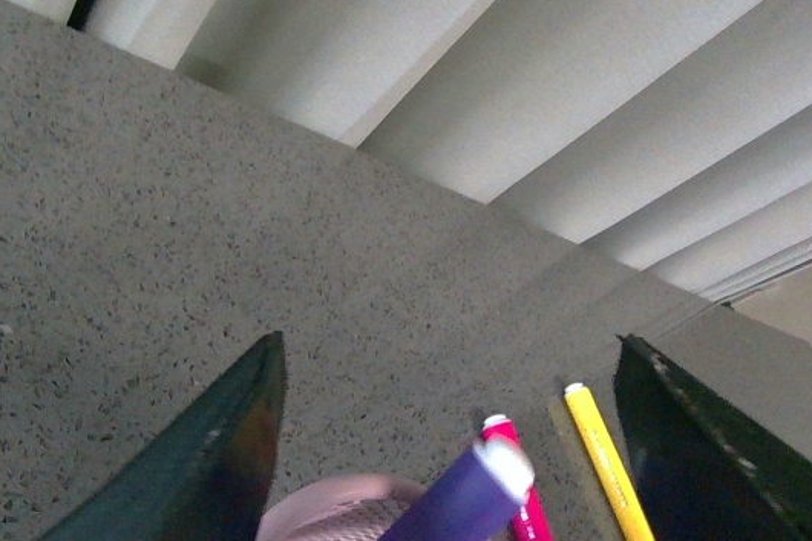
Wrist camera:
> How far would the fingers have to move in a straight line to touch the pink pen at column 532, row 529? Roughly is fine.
Something like 24 cm.
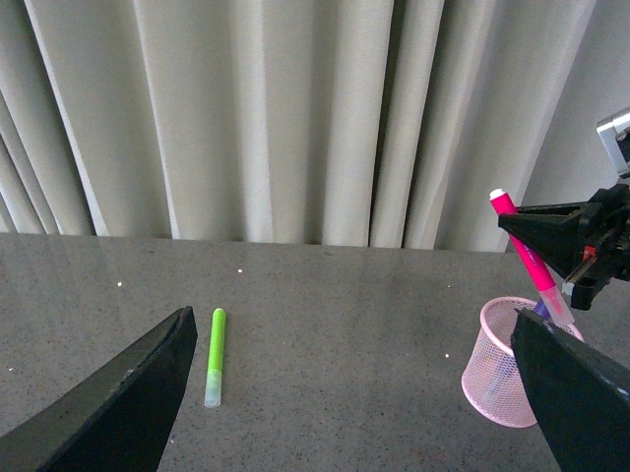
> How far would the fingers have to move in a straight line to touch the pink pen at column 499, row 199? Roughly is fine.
Something like 25 cm.
